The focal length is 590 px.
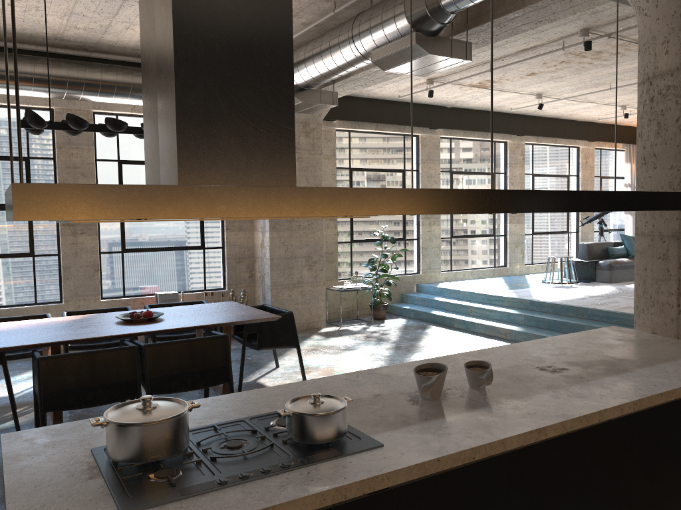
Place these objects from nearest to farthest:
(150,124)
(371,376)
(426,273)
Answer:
(150,124)
(371,376)
(426,273)

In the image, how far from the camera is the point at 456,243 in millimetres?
11282

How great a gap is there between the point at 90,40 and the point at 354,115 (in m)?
4.19

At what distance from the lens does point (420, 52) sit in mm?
4971

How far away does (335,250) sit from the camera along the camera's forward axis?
9.82m

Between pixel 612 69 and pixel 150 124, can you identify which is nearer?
pixel 150 124

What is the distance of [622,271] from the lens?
10.4 meters

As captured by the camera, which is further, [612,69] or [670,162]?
[612,69]

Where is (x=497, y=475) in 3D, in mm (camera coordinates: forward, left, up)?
(1957, -522, -732)

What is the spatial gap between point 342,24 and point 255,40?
4.30m

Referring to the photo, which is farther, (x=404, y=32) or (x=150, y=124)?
(x=404, y=32)

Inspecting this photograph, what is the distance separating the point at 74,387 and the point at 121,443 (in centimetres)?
285

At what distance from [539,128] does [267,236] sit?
6.46 m

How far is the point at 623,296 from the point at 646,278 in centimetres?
549

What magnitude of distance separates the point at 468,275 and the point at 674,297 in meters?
7.96

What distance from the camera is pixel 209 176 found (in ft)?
5.67

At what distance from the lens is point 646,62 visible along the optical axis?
142 inches

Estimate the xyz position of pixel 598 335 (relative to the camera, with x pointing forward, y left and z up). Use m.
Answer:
(3.60, -1.57, -0.49)

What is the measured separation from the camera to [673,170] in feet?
11.2

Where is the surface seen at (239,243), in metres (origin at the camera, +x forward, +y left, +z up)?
(8.94, 1.54, 0.18)

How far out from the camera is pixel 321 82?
255 inches

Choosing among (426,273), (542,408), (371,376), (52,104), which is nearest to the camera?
(542,408)

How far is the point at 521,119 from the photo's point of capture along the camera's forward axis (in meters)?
11.6
